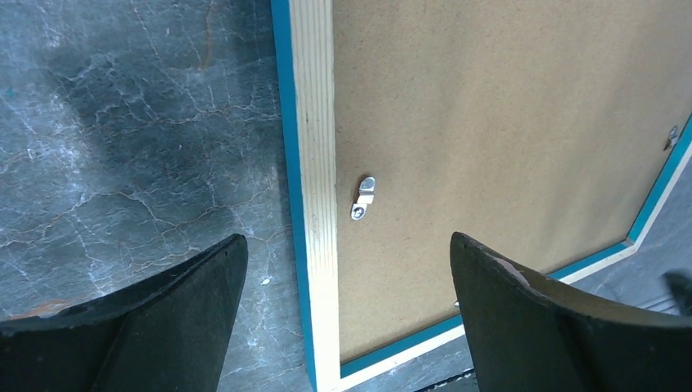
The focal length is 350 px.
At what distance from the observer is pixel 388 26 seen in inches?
5.24

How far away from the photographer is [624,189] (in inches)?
11.26

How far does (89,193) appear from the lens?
0.408 ft

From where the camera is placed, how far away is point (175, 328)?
8.8 centimetres

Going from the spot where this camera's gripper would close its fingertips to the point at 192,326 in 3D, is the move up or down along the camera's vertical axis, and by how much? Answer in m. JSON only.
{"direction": "down", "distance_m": 0.017}

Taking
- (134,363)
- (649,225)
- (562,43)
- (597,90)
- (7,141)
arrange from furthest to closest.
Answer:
(649,225), (597,90), (562,43), (7,141), (134,363)

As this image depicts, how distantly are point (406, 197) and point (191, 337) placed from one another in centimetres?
11.7

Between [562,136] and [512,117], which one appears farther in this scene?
[562,136]

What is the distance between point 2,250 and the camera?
121mm

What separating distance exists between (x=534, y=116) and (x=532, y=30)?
48 mm

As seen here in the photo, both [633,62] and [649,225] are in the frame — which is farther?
[649,225]

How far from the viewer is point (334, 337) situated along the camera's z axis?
19.4 cm

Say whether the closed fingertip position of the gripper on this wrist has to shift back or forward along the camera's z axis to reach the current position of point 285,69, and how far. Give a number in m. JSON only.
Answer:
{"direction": "back", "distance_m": 0.027}

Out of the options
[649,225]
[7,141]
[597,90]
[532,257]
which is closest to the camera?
[7,141]

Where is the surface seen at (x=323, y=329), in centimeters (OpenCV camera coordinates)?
(-1.5, 7.0, 18.6)

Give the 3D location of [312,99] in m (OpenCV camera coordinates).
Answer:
(-0.014, -0.034, 0.123)

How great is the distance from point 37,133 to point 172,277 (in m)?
0.066

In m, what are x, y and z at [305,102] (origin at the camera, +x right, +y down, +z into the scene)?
(-0.016, -0.033, 0.122)

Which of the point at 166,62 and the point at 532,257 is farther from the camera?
the point at 532,257

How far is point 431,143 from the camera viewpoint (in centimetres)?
17.1

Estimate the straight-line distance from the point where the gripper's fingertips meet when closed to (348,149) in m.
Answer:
0.039

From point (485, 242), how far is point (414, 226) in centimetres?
6.7

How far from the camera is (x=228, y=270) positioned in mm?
125

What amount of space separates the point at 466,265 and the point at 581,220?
0.690 feet

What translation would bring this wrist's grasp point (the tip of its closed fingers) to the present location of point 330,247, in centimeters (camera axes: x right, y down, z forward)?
(-0.8, 0.4, 1.1)

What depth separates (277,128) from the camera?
0.471 ft

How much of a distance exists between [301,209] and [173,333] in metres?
0.071
